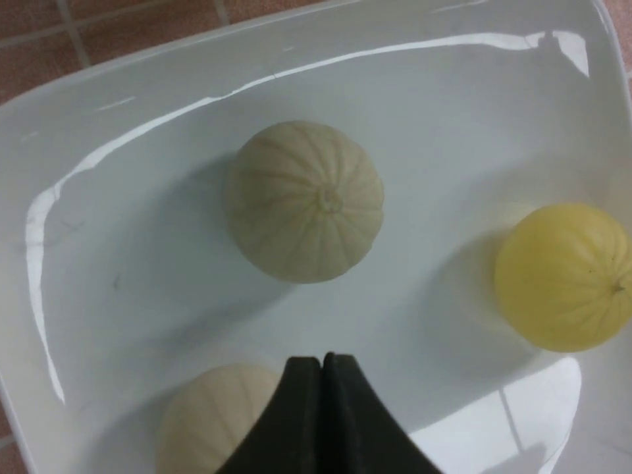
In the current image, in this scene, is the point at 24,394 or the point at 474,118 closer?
the point at 24,394

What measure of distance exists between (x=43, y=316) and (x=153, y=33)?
0.099 meters

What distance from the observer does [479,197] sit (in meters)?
0.232

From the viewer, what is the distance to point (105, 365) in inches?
7.65

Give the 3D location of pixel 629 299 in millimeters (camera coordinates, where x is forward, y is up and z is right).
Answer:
(208, -22, 107)

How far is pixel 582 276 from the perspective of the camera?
20.2 cm

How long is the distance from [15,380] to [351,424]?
0.445 feet

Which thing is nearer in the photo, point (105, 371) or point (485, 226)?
point (105, 371)

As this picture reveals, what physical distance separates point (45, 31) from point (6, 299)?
85 mm

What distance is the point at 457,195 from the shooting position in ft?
0.751

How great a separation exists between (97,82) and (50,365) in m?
0.090

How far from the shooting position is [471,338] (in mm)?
235

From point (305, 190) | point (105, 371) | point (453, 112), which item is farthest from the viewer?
point (453, 112)

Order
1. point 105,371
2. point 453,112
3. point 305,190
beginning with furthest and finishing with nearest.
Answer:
point 453,112 → point 105,371 → point 305,190

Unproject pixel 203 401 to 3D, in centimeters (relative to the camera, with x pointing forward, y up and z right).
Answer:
(17.8, -5.0, -3.4)

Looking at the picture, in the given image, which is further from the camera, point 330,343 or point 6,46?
point 330,343

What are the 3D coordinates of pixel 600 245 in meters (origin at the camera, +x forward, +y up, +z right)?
(0.204, -0.003, 0.095)

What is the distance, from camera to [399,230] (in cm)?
22.3

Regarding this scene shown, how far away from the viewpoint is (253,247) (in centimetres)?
18.4

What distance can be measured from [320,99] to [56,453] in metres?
0.147

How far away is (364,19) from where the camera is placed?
20.3cm

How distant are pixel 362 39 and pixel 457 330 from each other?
11.5 centimetres

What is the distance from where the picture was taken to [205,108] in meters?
0.197
